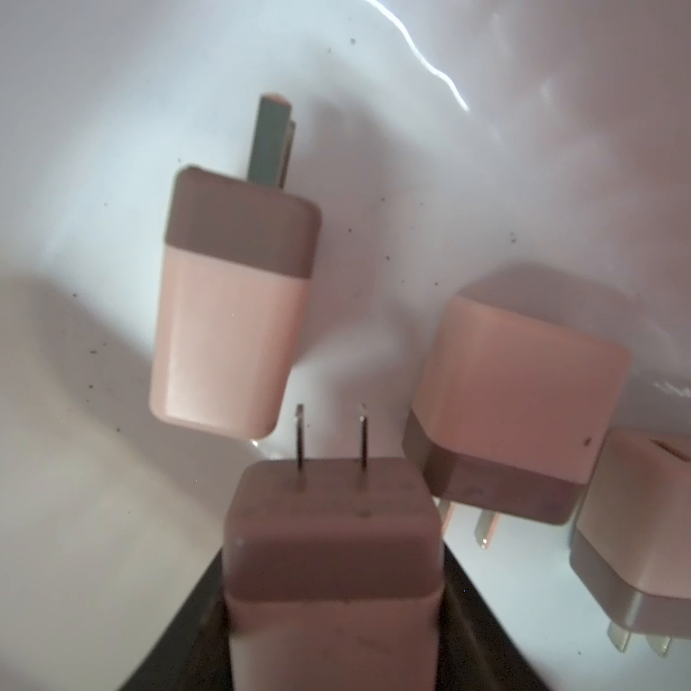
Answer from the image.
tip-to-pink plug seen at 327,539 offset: 0.2 centimetres to the left, 2.7 centimetres up and 1.5 centimetres back
